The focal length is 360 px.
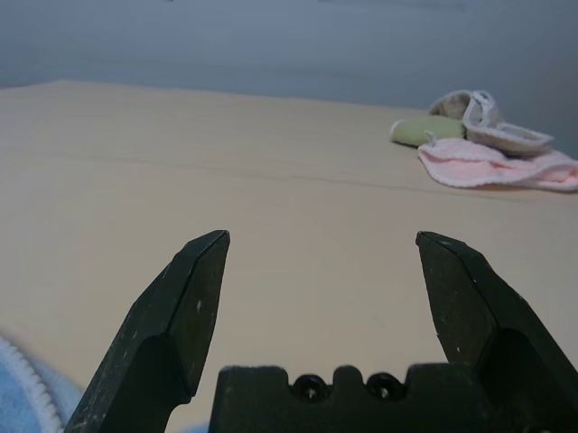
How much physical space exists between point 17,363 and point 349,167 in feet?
1.43

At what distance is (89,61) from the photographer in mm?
1208

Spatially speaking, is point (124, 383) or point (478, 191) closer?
point (124, 383)

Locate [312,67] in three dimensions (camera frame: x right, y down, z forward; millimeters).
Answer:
(86, -475, 1134)

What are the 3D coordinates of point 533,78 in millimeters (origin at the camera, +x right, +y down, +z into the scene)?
(745, -412, 1054)

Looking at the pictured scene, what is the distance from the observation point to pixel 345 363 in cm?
21.0

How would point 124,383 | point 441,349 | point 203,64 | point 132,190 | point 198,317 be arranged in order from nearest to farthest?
point 124,383 → point 198,317 → point 441,349 → point 132,190 → point 203,64

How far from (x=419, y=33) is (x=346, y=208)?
91.9 cm

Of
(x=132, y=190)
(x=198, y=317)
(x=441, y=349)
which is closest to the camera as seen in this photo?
(x=198, y=317)

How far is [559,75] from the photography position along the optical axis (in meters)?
1.04

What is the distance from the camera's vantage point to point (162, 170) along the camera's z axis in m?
0.44

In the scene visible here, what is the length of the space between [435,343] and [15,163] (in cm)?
49.5

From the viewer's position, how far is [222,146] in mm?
552

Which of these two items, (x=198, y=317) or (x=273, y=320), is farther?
(x=273, y=320)

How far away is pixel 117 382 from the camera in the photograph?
64 mm

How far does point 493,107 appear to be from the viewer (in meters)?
0.61

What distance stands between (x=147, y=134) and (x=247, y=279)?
0.41 m

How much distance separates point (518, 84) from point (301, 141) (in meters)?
0.86

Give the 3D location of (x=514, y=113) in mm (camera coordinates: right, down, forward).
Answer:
(717, -319, 1099)

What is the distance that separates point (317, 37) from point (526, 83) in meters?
0.65

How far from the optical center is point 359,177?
1.583 feet

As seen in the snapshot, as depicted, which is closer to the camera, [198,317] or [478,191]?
[198,317]

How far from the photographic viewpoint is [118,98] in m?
0.82
